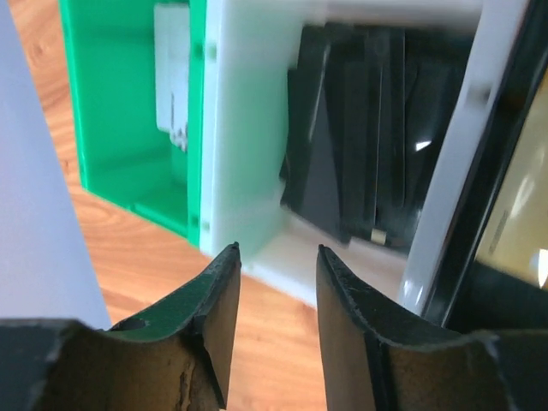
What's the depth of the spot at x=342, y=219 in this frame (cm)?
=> Approx. 21.3 cm.
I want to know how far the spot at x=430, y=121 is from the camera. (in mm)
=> Approx. 171 mm.
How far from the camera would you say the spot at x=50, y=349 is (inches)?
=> Approx. 1.3 in.
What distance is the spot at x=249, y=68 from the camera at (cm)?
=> Approx. 18.3 cm.
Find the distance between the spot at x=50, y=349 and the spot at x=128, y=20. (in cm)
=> Approx. 26.9 cm.
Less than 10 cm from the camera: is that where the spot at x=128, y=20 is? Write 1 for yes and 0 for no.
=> 0
